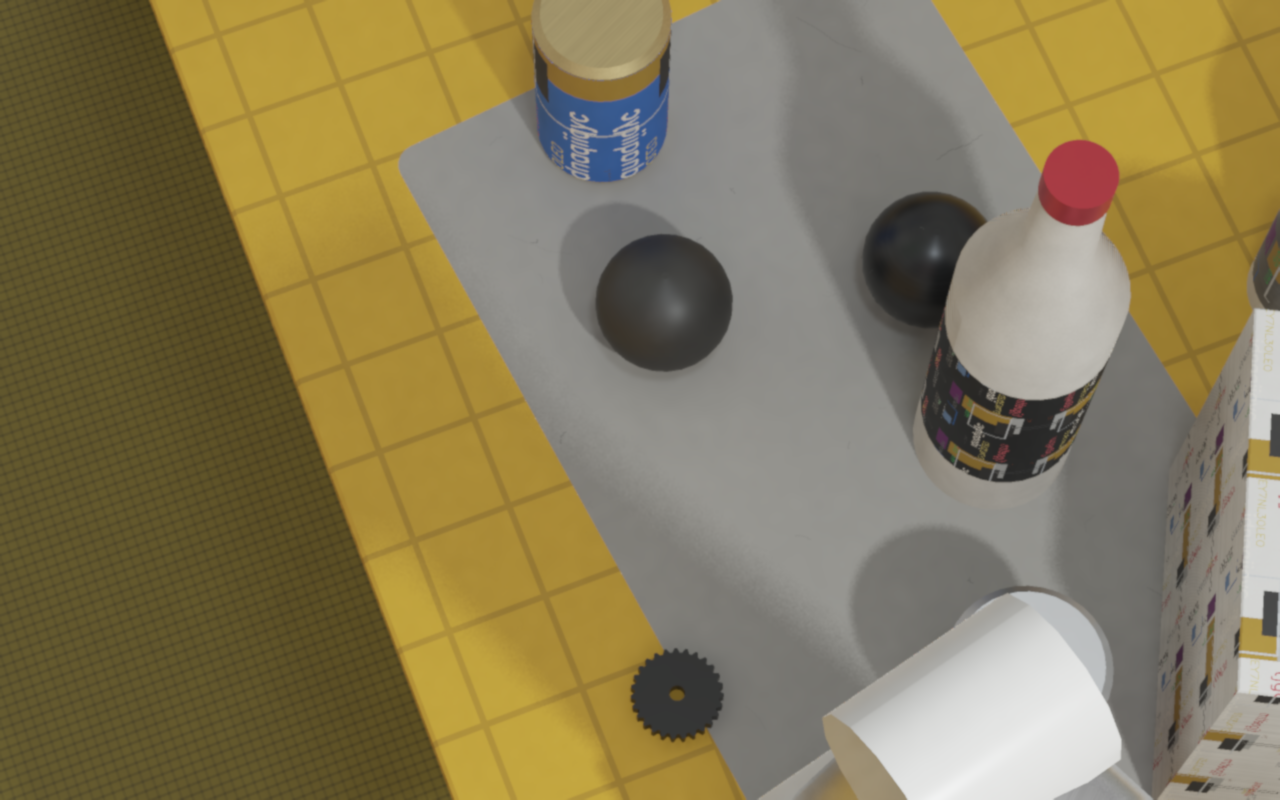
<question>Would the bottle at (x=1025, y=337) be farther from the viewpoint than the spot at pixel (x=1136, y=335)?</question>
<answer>No</answer>
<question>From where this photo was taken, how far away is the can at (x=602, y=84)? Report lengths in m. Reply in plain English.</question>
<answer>It's about 1.40 meters away.</answer>
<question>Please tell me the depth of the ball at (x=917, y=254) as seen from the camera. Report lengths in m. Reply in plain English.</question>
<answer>Close to 1.43 meters.</answer>
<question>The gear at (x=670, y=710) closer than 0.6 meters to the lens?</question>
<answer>No</answer>
